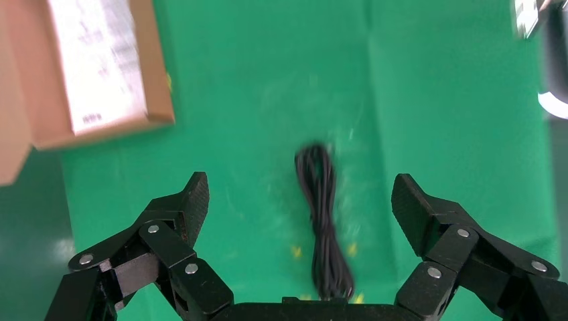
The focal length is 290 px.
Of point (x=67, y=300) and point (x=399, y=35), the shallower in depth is point (x=67, y=300).
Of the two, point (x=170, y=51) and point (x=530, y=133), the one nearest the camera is point (x=530, y=133).
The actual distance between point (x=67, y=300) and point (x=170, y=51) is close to 337 mm.
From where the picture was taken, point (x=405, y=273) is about 314 mm away.
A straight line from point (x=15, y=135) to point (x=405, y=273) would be 475 mm long.
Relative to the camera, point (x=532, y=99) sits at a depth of 273 mm.
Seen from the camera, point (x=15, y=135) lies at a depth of 341 mm.
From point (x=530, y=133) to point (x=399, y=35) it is 157 mm.
